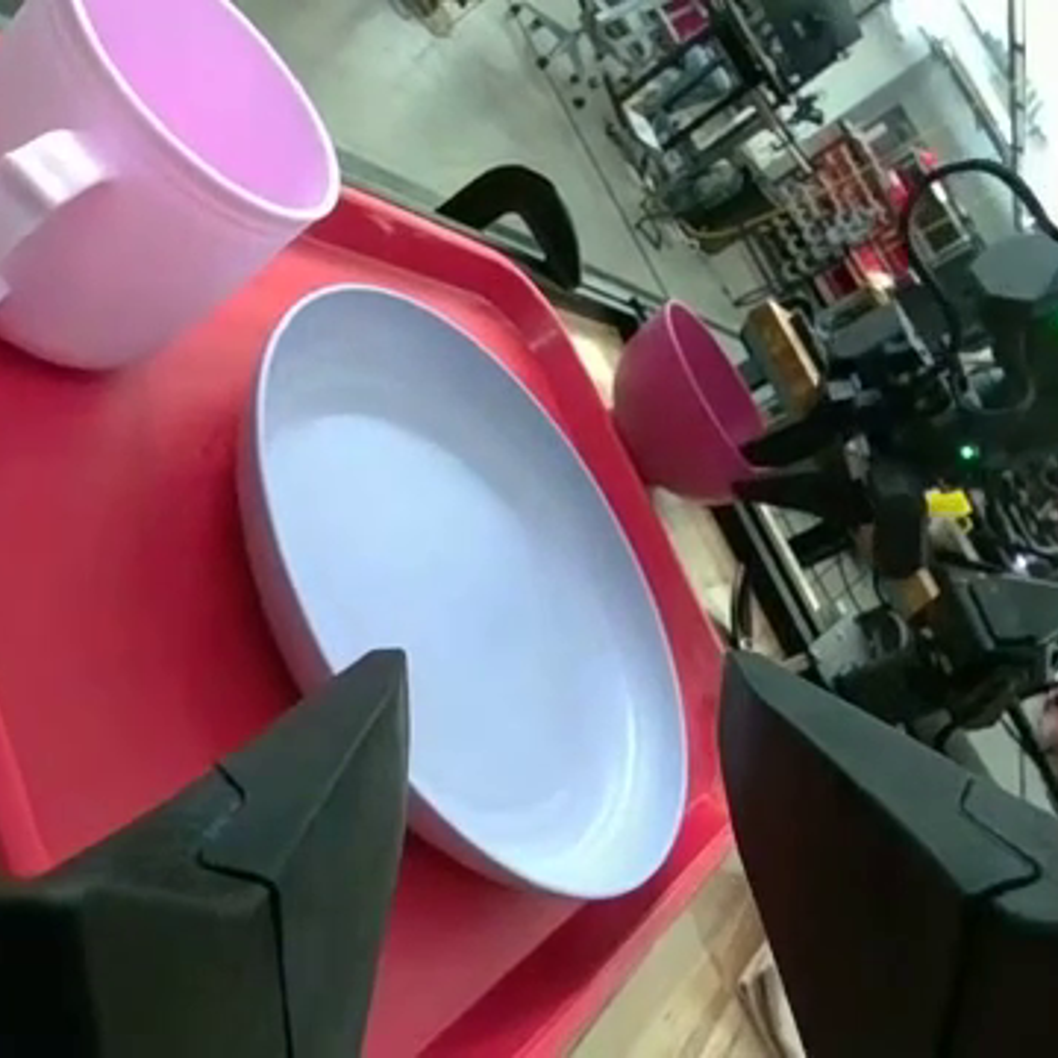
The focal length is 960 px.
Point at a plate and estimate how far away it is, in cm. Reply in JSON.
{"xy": [436, 539], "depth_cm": 40.7}
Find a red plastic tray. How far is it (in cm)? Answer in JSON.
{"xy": [51, 471], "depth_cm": 26.6}
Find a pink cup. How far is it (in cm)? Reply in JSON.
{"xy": [127, 171], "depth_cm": 22.4}
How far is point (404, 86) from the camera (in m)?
3.485
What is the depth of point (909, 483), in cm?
53.0
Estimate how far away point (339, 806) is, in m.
0.074
